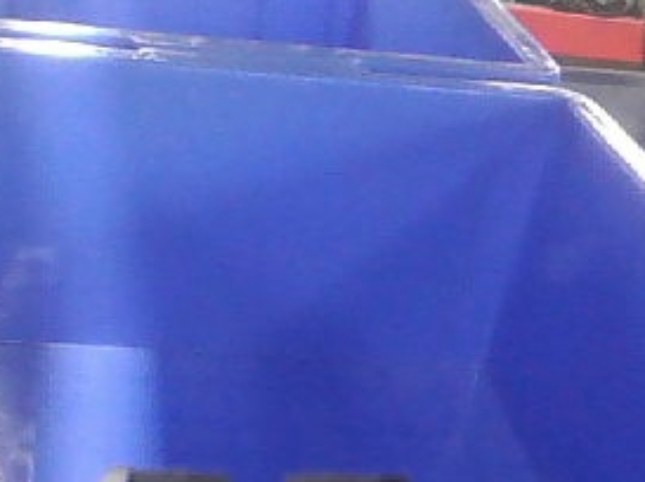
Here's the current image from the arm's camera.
the spot at (x=121, y=353) distance to camera = 0.630 m
the spot at (x=554, y=322) depth (from camera) = 0.593 m
the spot at (x=617, y=329) distance from lens = 0.528 m
